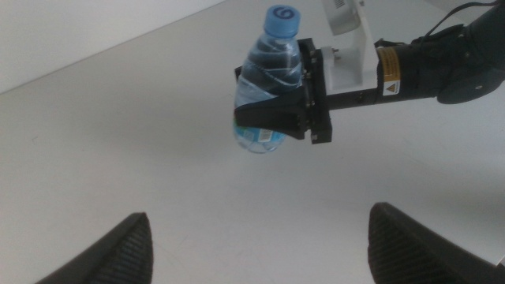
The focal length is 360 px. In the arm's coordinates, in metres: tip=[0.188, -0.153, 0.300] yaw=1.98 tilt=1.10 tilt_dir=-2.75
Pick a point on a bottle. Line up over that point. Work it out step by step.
Bottle: pixel (271, 74)
Spot straight below the gripper: below the picture
Offset right in the picture ≈ 0.017 m
Offset up in the picture ≈ 0.210 m
Picture right, in the arm's axes = (cos(yaw), sin(yaw)) = (cos(1.98), sin(1.98)) = (-0.398, 0.917)
Picture up, in the arm's axes = (-sin(yaw), cos(yaw)) = (-0.917, -0.398)
Move = offset right · picture right + offset up · picture up = 0.017 · (-0.398, 0.917) + 0.210 · (-0.917, -0.398) = (-0.199, -0.068) m
Target = tip + move = (0.188, -0.153) + (-0.199, -0.068) = (-0.011, -0.221) m
Distance to move = √((-0.199)² + (-0.068)²) = 0.210 m
Lined up already (within 0.02 m)? 0.210 ≥ 0.02, so no
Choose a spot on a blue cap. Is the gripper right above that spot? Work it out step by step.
Blue cap: pixel (282, 15)
Spot straight below the gripper: below the picture
Offset right in the picture ≈ 0.027 m
Offset up in the picture ≈ 0.239 m
Picture right, in the arm's axes = (cos(yaw), sin(yaw)) = (cos(1.98), sin(1.98)) = (-0.398, 0.917)
Picture up, in the arm's axes = (-sin(yaw), cos(yaw)) = (-0.917, -0.398)
Move = offset right · picture right + offset up · picture up = 0.027 · (-0.398, 0.917) + 0.239 · (-0.917, -0.398) = (-0.230, -0.070) m
Target = tip + move = (0.188, -0.153) + (-0.230, -0.070) = (-0.042, -0.223) m
Distance to move = √((-0.230)² + (-0.070)²) = 0.240 m
Lined up (within 0.02 m)? 0.240 ≥ 0.02, so no
